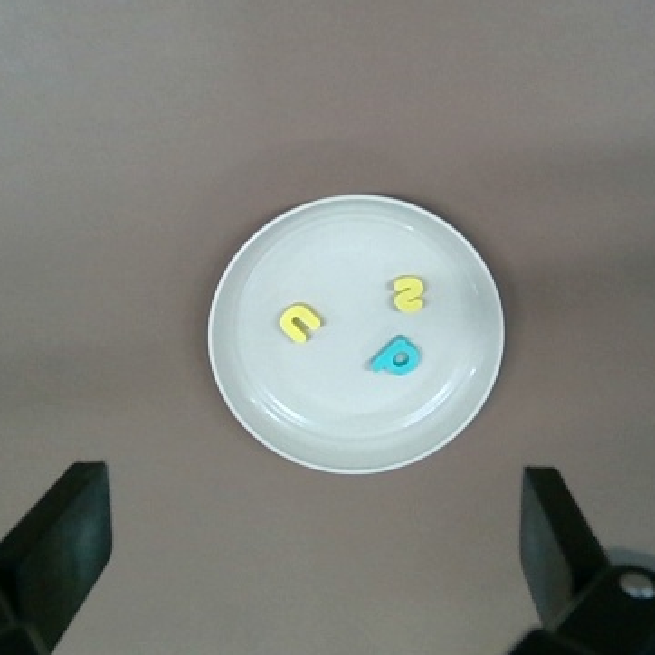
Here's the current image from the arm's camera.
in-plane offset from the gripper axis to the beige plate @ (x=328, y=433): left: 15 millimetres, then down: 126 millimetres
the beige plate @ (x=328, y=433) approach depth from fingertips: 324 millimetres
